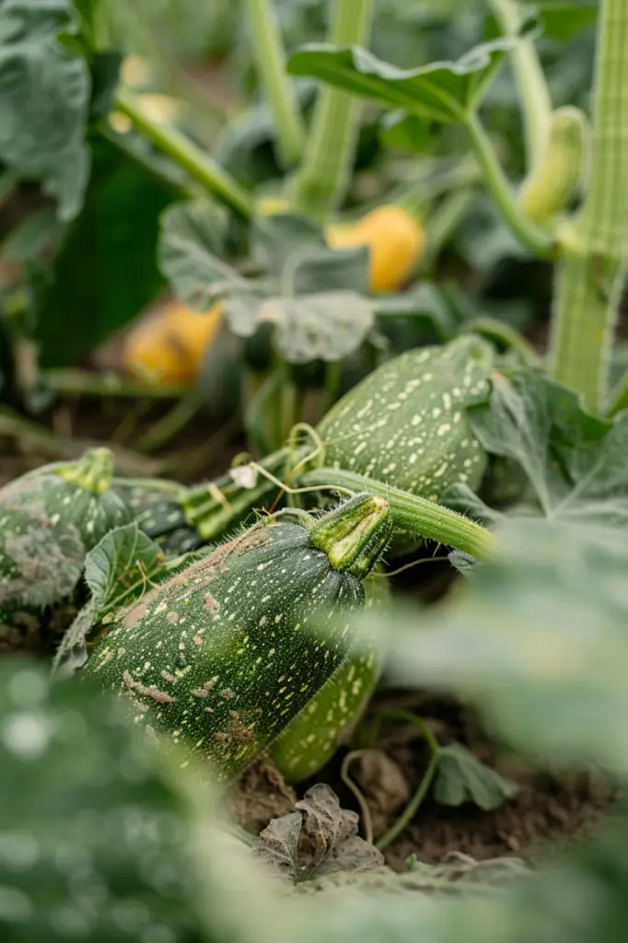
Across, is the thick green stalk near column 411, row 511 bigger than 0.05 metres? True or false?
false
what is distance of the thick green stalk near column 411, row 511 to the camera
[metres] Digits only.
0.947
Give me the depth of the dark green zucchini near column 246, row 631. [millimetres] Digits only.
927
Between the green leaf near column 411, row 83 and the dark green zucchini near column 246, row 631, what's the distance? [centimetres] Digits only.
46.4
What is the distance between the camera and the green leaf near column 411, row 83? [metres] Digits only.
1.147
